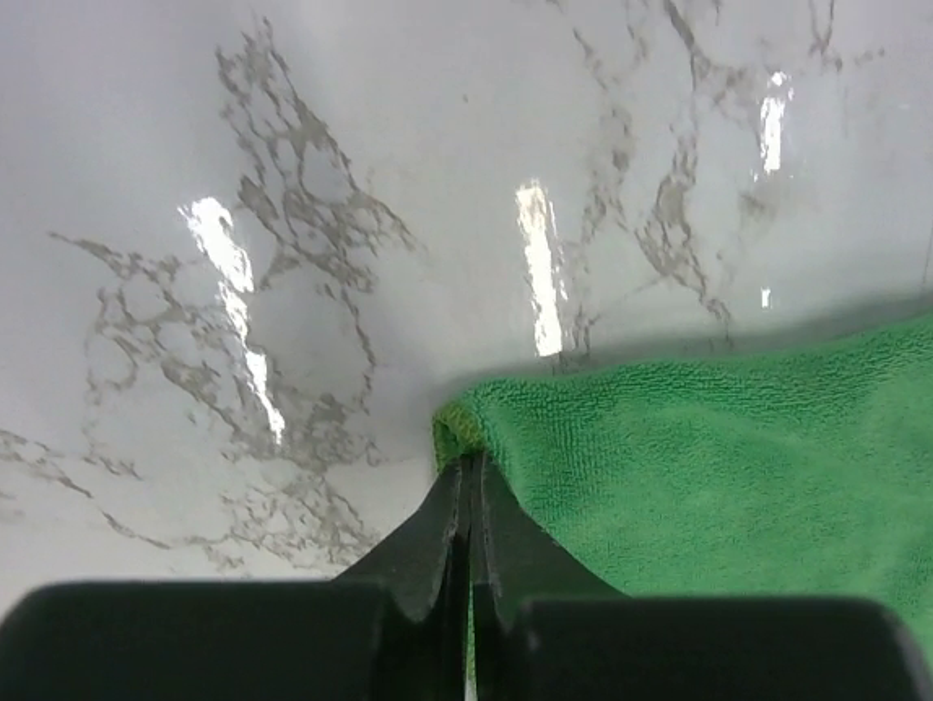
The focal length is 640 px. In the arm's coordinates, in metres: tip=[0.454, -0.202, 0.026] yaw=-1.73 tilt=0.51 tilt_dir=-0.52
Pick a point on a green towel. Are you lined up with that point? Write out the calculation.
Green towel: pixel (813, 470)
Going straight down, the gripper lands at: (463, 452)
Gap right in the picture ≈ 0.101 m
Gap up in the picture ≈ -0.016 m
Picture right, in the arm's axes = (cos(yaw), sin(yaw)) = (cos(-1.73), sin(-1.73)) = (-0.159, -0.987)
Picture up, in the arm's axes = (-sin(yaw), cos(yaw)) = (0.987, -0.159)
Move = gap right · picture right + gap up · picture up = 0.101 · (-0.159, -0.987) + (-0.016) · (0.987, -0.159) = (-0.032, -0.097) m
Target = tip + move = (0.454, -0.202) + (-0.032, -0.097) = (0.422, -0.299) m
Length of the move = √((-0.032)² + (-0.097)²) = 0.102 m
Lined up (within 0.02 m)? 0.102 ≥ 0.02, so no
